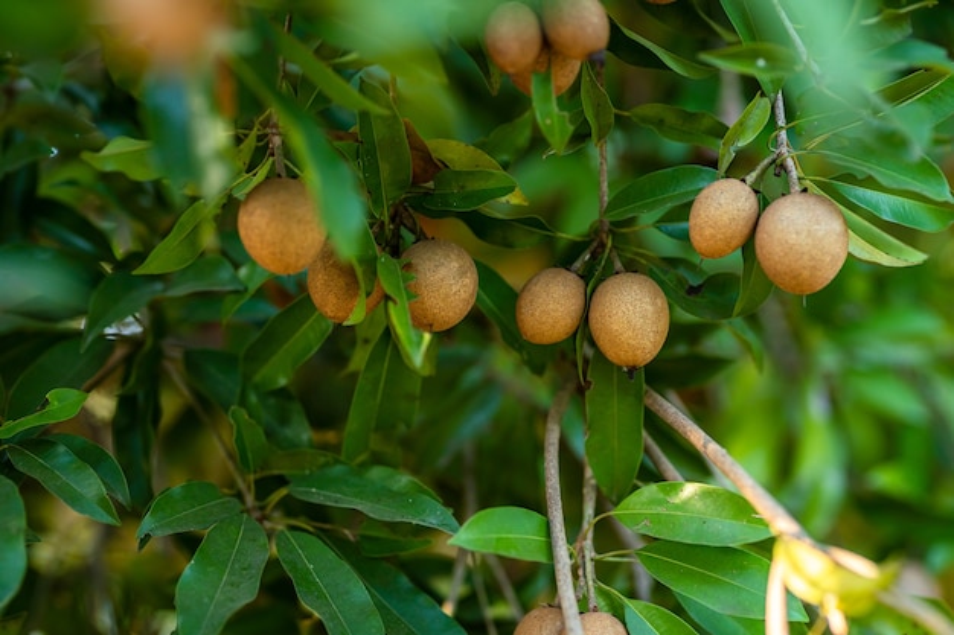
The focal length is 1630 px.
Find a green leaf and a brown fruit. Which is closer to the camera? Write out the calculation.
Green leaf: at (372, 497), depth ~ 101.9 cm
Brown fruit: at (802, 242), depth ~ 88.0 cm
Compare the depths: 88.0 < 101.9
Closer to the camera: brown fruit
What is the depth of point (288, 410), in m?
1.190
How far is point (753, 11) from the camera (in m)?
0.976
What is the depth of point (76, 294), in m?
1.185
